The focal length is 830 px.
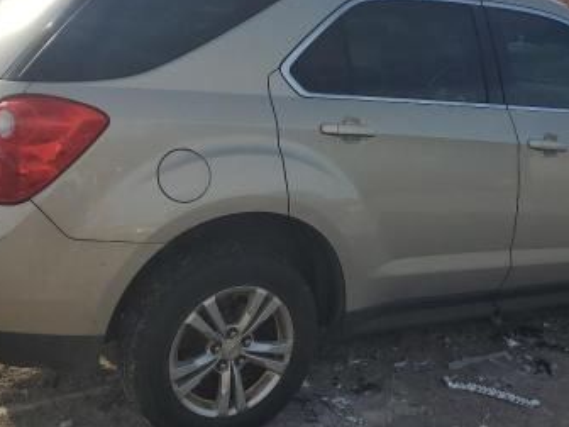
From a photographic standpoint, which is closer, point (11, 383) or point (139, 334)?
point (139, 334)

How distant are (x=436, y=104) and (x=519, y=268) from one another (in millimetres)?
954

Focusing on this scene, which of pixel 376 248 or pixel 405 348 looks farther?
pixel 405 348

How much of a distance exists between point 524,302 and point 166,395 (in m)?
1.88

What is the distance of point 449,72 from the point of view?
12.0 feet

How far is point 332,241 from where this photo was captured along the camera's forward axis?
3349mm

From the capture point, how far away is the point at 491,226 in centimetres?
375

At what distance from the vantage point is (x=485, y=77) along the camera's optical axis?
3.76m

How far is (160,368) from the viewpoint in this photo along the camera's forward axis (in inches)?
122

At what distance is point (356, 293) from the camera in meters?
3.50

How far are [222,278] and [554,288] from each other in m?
1.89

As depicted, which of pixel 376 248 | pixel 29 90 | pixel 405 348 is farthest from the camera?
pixel 405 348

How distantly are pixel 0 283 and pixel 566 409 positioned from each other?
2.52 meters

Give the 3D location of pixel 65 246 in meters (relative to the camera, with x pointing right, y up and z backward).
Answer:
(-0.74, -0.11, -2.87)

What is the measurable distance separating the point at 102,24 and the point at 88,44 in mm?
97

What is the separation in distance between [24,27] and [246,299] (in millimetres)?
1297

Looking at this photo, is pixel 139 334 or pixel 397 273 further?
pixel 397 273

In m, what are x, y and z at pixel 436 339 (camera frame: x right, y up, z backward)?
(0.82, -0.68, -4.44)

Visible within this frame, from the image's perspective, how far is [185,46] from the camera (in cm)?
307

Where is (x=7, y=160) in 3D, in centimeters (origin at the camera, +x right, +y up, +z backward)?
(-91, 18, -281)

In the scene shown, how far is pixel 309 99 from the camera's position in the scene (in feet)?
10.6

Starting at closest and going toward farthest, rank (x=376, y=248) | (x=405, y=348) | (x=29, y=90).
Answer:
(x=29, y=90), (x=376, y=248), (x=405, y=348)

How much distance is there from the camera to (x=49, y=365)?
9.95ft
